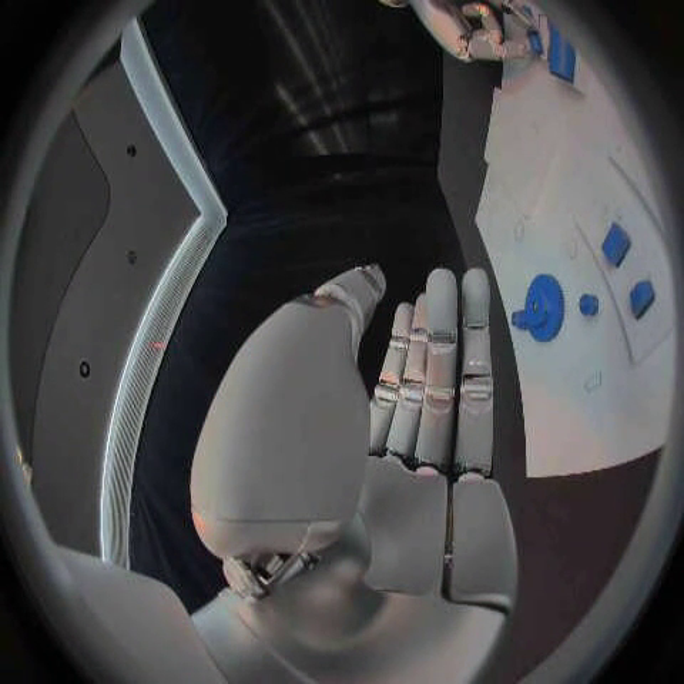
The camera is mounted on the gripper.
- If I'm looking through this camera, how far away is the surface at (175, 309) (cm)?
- 110.0 centimeters.
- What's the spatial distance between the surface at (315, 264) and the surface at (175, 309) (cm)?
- 117.3 centimeters.
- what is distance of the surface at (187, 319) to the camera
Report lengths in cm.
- 111.3 centimeters.
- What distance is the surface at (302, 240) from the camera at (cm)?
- 91.7 centimeters.
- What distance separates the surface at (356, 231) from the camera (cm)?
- 80.2 centimeters.
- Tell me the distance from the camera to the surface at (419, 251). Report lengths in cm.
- 65.3 centimeters.
